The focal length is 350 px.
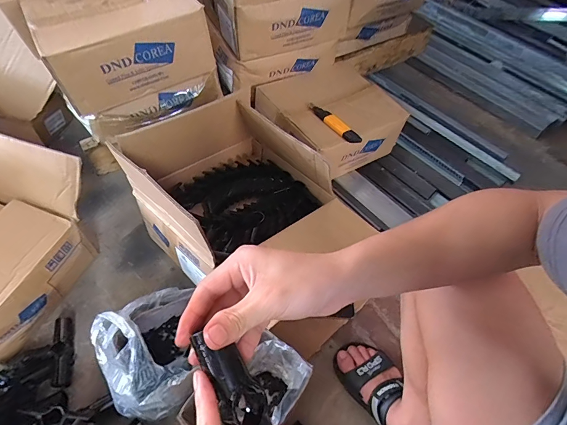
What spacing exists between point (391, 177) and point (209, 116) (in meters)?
0.544

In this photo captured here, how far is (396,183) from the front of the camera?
3.317 ft

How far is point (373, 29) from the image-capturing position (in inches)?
45.12

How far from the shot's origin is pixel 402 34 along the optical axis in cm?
129.6

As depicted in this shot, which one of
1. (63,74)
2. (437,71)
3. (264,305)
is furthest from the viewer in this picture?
(437,71)

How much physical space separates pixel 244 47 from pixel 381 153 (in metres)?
0.480

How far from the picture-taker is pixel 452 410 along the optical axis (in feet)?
1.418

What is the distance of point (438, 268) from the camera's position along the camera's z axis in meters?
0.333

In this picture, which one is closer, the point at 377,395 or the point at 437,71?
the point at 377,395

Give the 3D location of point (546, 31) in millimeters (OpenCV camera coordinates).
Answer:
(1178, -813, 1548)

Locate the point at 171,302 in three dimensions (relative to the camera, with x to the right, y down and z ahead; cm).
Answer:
(-23.7, 19.1, 74.9)

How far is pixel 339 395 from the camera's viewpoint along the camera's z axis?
0.709 meters

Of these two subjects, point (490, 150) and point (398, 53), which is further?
point (398, 53)

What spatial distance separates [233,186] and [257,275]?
1.800 feet

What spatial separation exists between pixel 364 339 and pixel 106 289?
59.5cm

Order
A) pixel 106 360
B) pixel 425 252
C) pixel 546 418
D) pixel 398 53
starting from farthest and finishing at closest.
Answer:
pixel 398 53
pixel 106 360
pixel 546 418
pixel 425 252

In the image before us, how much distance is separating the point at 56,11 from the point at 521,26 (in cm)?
192.7

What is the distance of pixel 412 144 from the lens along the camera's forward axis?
1.096 meters

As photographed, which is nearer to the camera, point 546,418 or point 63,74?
point 546,418

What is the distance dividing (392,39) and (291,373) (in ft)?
3.857

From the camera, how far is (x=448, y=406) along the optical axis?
0.435 meters

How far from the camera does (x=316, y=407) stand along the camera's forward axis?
2.232ft

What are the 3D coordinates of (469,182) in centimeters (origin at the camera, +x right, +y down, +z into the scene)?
(54.2, -8.9, 101.3)
